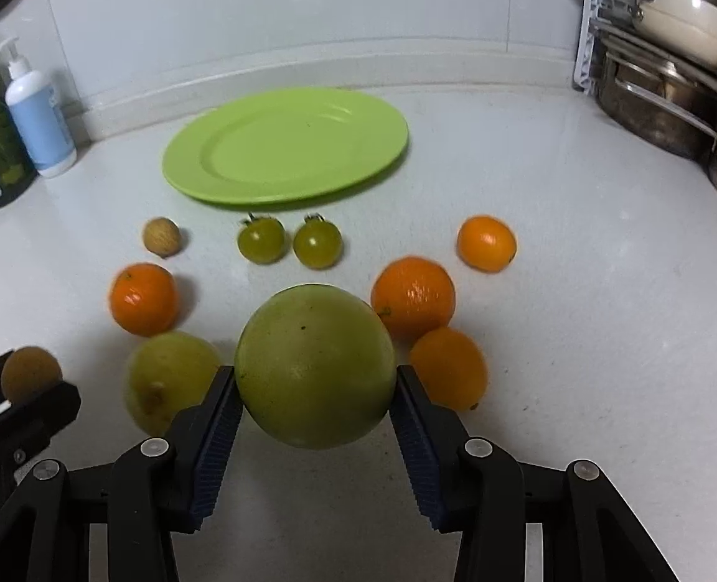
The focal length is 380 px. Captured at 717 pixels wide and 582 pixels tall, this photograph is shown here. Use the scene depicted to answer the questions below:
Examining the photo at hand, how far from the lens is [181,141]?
1.046ft

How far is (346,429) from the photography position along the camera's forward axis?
98mm

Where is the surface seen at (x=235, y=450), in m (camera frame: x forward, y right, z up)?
(0.155, -0.053, -0.072)

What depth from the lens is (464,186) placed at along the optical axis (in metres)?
0.28

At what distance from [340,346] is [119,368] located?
0.513 ft

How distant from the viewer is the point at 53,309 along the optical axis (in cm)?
20.6

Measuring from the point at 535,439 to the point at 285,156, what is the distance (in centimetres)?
28.2

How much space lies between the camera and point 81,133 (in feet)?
1.24

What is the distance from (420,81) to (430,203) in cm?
27.3

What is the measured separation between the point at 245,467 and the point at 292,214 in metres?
0.17

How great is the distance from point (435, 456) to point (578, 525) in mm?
36

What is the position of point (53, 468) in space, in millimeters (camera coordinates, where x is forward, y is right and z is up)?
(57, -65, -41)

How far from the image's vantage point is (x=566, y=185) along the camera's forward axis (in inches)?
11.46

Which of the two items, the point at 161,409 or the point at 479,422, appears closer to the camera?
the point at 161,409

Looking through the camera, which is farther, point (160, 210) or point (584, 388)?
point (160, 210)

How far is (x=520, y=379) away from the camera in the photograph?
177 millimetres

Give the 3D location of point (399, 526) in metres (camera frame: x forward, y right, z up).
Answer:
(0.134, 0.019, -0.095)

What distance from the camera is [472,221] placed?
8.49 inches

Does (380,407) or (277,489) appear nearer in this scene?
(380,407)

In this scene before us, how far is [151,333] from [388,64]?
414 millimetres

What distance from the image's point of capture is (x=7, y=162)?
28.8cm

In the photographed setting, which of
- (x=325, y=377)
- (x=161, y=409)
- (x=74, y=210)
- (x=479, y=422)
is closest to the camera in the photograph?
(x=325, y=377)

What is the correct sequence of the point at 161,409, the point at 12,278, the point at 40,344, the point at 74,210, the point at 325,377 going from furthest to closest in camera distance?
the point at 74,210 > the point at 12,278 > the point at 40,344 > the point at 161,409 > the point at 325,377
